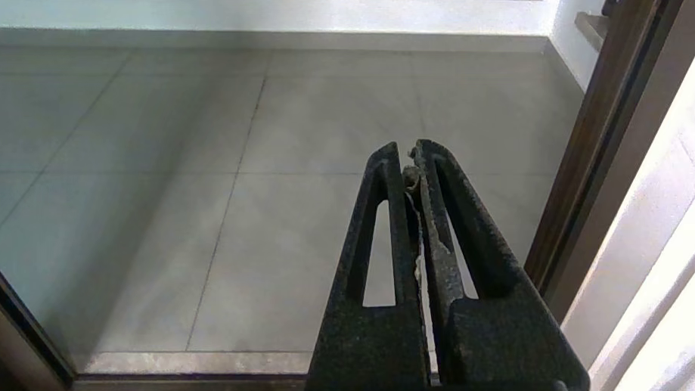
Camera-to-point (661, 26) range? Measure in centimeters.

41

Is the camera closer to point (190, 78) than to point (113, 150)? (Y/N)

N

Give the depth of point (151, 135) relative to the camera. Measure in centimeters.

153

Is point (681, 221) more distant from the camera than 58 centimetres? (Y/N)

N

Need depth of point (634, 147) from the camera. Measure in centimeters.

47

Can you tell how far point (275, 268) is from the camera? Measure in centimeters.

120

